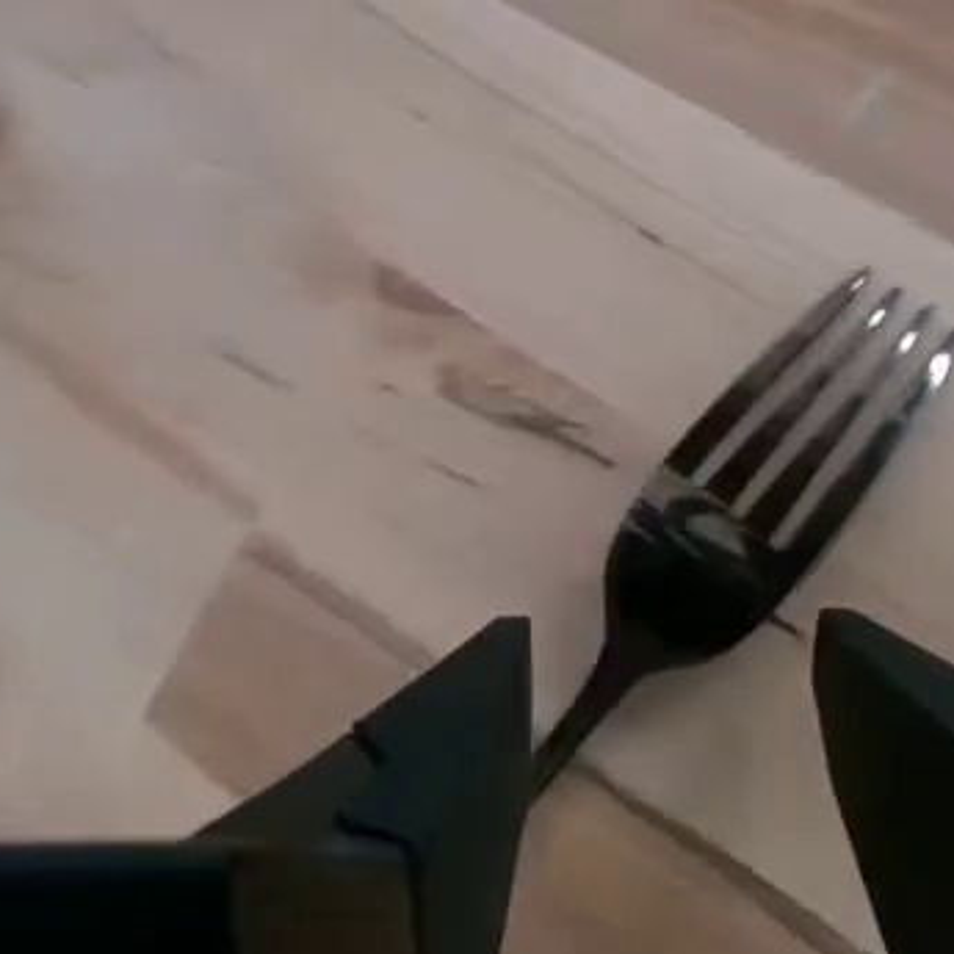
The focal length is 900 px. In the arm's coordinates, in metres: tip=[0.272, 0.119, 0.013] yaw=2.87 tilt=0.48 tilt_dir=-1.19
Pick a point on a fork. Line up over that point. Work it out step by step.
Fork: pixel (775, 471)
Spot straight below the gripper: (708, 630)
Gap right in the picture ≈ 0.008 m
Gap up in the picture ≈ 0.023 m
Picture right, in the arm's axes = (cos(yaw), sin(yaw)) = (cos(2.87), sin(2.87)) = (-0.963, 0.268)
Picture up, in the arm's axes = (-sin(yaw), cos(yaw)) = (-0.268, -0.963)
Move = gap right × picture right + gap up × picture up = 0.008 × (-0.963, 0.268) + 0.023 × (-0.268, -0.963) = (-0.014, -0.020) m
Target = tip + move = (0.272, 0.119) + (-0.014, -0.020) = (0.258, 0.099) m
Length of the move = √((-0.014)² + (-0.020)²) = 0.024 m
Lined up before moving (within 0.02 m)? 0.024 ≥ 0.02, so no
